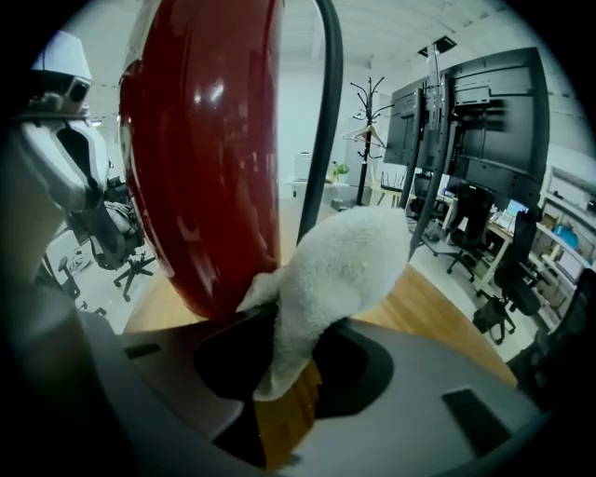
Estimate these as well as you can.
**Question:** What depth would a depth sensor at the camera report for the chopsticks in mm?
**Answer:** no chopsticks in view

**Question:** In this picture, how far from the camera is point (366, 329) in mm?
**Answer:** 62

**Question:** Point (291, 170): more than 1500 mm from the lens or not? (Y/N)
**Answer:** Y

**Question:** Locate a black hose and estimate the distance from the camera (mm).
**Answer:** (326, 113), 77 mm

